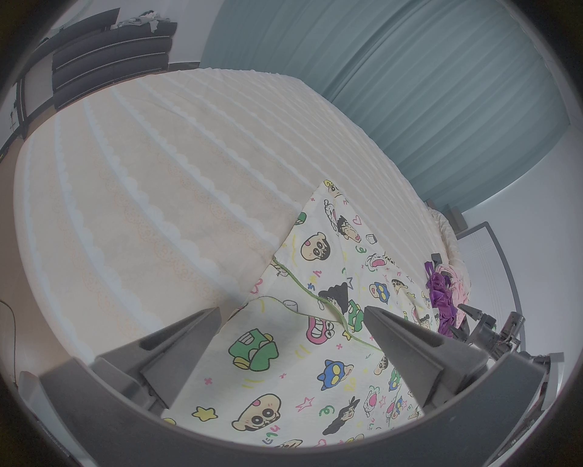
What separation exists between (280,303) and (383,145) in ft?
4.921

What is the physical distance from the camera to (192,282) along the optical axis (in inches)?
5.29

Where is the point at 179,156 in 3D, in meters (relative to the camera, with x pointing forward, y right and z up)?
(0.180, -0.157, 0.108)

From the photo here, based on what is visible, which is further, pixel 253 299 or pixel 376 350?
pixel 376 350

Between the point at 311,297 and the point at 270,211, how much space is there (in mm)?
127

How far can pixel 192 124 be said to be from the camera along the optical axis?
21.5 cm

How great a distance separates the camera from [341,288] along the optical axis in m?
0.204

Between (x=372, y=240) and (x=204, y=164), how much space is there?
33.9cm

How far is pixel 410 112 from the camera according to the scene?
2.797ft

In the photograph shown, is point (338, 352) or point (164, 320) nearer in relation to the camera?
point (164, 320)

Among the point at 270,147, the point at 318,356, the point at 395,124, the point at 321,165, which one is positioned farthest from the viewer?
the point at 395,124

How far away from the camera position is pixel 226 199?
19.2 cm

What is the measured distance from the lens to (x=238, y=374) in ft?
0.370

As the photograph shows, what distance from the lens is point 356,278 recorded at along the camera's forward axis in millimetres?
236

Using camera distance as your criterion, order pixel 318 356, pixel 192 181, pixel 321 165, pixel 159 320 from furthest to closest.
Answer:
pixel 321 165
pixel 192 181
pixel 318 356
pixel 159 320

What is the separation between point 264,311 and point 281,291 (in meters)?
0.035

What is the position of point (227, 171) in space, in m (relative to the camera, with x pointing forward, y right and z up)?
(0.212, -0.093, 0.091)

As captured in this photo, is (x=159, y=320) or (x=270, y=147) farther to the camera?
(x=270, y=147)

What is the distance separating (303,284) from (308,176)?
211 millimetres

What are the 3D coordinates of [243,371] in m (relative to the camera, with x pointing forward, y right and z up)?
(0.116, -0.045, -0.129)

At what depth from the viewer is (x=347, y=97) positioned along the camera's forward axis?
0.978 meters

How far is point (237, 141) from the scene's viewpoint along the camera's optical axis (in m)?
0.251

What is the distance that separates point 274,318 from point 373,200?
425mm
